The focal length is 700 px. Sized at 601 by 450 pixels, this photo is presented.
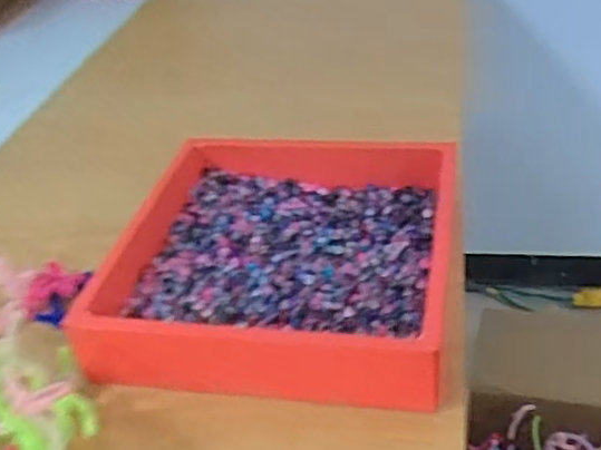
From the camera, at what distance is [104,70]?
84.9cm

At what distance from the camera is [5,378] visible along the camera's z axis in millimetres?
445

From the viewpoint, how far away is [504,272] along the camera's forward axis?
1.621 meters

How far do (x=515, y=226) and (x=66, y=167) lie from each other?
1060 millimetres

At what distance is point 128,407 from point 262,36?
0.498m

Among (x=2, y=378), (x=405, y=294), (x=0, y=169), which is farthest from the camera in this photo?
(x=0, y=169)

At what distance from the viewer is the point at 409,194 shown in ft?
1.890

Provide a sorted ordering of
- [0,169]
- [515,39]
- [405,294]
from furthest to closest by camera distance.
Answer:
[515,39] → [0,169] → [405,294]

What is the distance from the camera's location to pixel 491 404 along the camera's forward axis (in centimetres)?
116.3

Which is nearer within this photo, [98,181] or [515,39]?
[98,181]

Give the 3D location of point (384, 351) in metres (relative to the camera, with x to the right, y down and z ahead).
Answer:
(0.048, 0.072, 0.396)

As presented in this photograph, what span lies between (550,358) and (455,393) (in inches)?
33.38

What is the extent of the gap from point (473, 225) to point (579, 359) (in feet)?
1.191

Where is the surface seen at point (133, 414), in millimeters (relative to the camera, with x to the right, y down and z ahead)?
(-107, 121, 449)

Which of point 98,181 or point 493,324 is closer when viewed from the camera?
point 98,181

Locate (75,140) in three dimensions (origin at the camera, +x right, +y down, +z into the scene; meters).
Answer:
(-0.237, -0.089, 0.743)

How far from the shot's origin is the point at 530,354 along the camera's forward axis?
46.92 inches

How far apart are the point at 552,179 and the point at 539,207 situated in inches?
3.88

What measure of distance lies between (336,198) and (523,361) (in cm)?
73.8

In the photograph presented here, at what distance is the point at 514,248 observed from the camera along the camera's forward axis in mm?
1591

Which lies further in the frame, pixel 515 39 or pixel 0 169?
pixel 515 39

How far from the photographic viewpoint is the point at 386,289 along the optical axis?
504 mm

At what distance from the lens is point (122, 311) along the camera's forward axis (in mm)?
487
